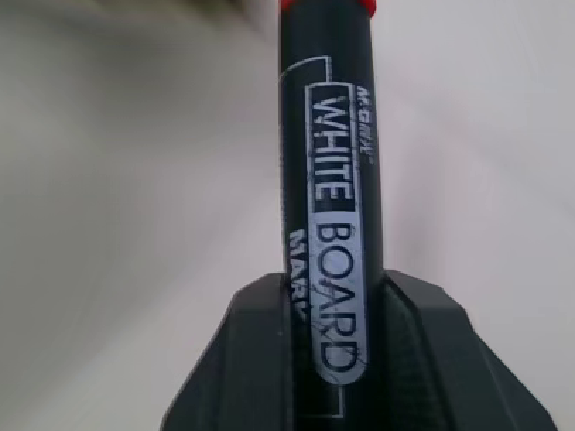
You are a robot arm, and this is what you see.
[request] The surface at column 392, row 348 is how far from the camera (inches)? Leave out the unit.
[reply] 3.1
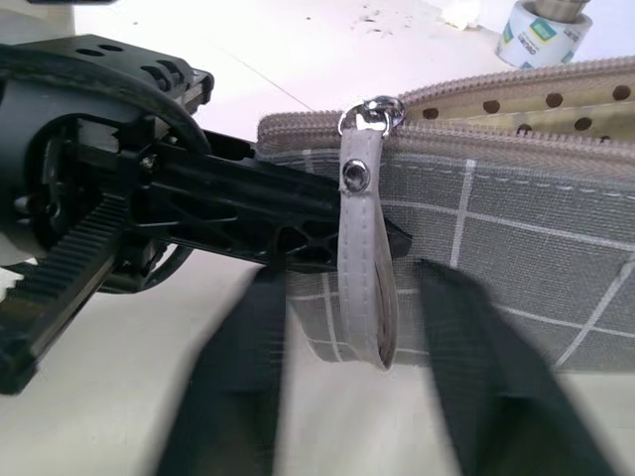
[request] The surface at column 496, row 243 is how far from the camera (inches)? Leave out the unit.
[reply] 4.3
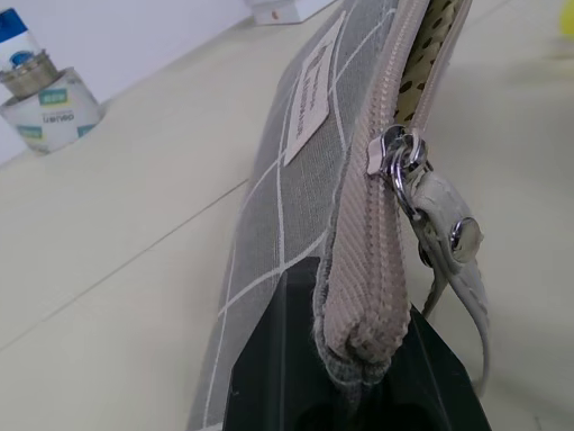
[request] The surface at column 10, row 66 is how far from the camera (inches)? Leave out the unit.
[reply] 18.4
